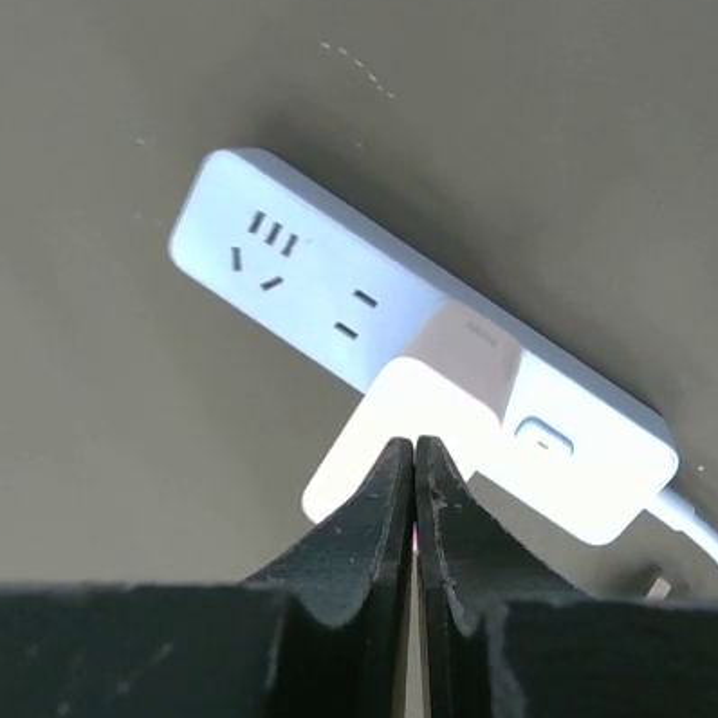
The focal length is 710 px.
Determine the left-right offset of the white power strip from the fingertips. I need it in meters. A rough figure will do. Answer in JSON. Count right as positive.
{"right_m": -0.04}
Distance from the jaw tips to the white power strip along the approach axis, in meters? A rough figure will do. Answer in JSON.
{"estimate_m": 0.09}
